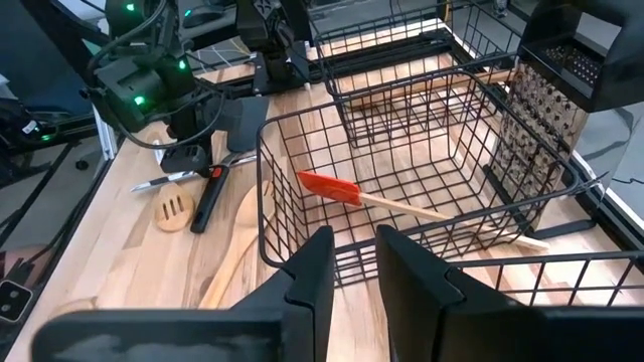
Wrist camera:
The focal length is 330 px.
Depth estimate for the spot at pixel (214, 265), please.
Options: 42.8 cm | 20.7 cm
42.8 cm
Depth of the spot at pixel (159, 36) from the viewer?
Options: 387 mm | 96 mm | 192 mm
387 mm
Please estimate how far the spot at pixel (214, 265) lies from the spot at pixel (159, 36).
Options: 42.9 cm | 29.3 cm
29.3 cm
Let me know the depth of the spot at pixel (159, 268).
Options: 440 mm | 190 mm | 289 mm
440 mm
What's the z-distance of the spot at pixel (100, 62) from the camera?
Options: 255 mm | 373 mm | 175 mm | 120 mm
373 mm
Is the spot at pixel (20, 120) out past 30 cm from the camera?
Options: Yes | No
Yes
